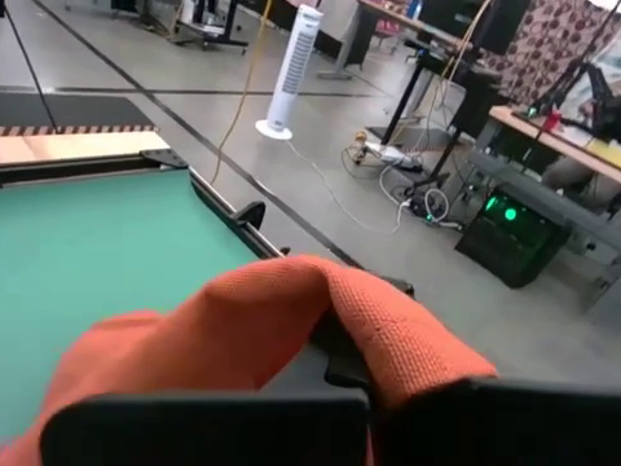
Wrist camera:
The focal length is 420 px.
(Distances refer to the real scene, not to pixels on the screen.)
the point at x=540, y=259 ↔ the point at x=375, y=253 distance:
93 cm
direct distance the point at x=443, y=286–the point at x=408, y=232:
46 cm
the point at x=220, y=44 distance to camera:
449 cm
